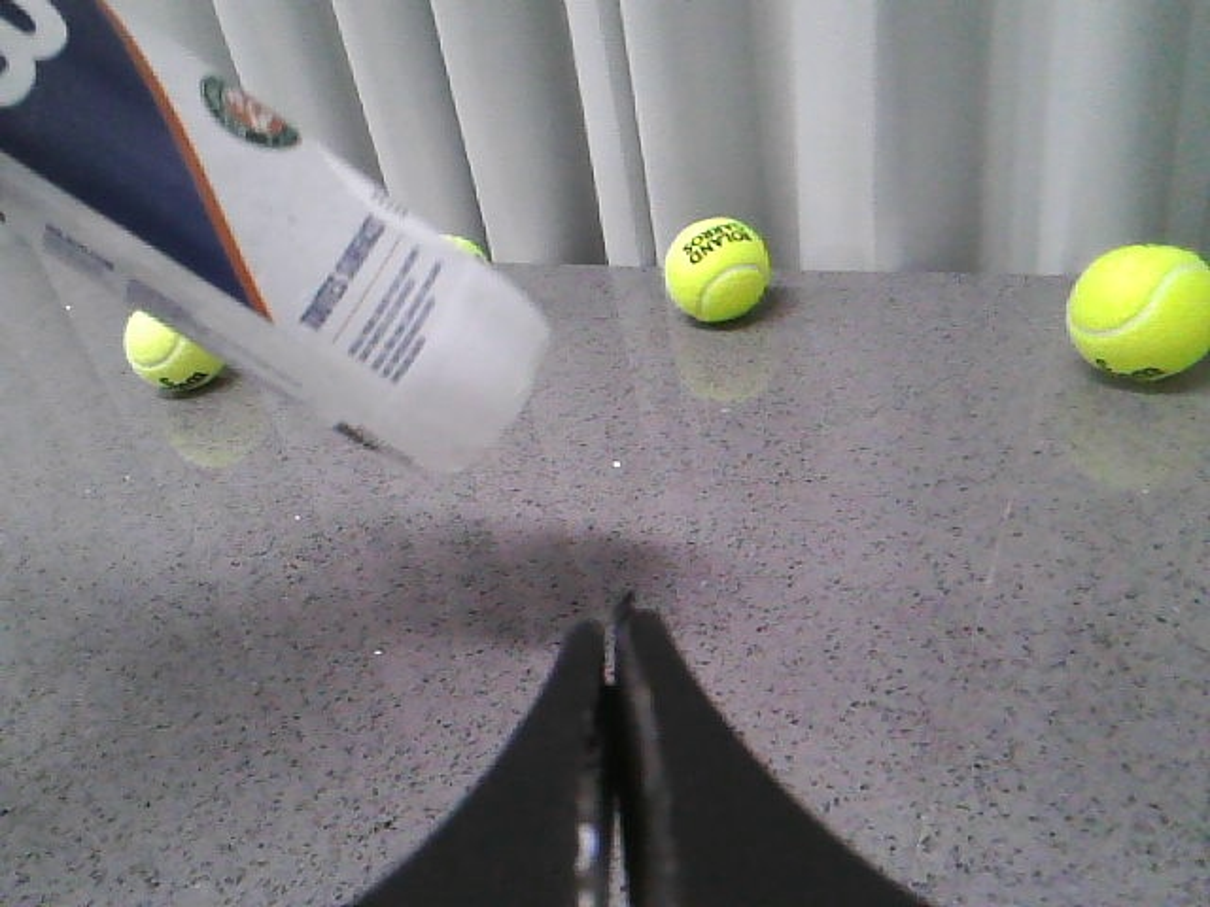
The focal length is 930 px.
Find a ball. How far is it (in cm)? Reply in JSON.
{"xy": [1140, 301], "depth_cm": 44.3}
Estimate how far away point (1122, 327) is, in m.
0.45
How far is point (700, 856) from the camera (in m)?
0.07
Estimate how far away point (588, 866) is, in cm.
6.7
